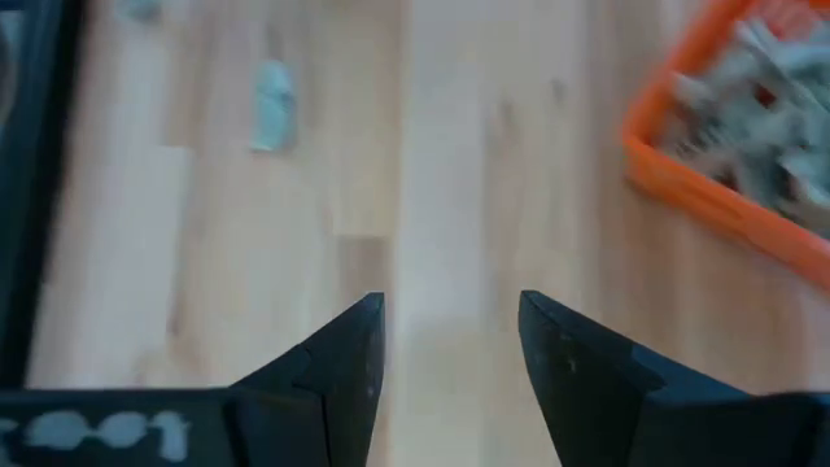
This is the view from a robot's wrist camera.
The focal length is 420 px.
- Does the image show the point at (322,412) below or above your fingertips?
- The point at (322,412) appears below the fingertips in the image.
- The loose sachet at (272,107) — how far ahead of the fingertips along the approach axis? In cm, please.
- 14.4 cm in the pointing direction.
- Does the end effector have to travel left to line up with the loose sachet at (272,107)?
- yes
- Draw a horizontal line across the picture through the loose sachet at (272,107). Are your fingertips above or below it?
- The fingertips appear below the loose sachet at (272,107) in the picture.
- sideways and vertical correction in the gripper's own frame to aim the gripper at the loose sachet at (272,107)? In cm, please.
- Go 9.1 cm left and 4.4 cm up.
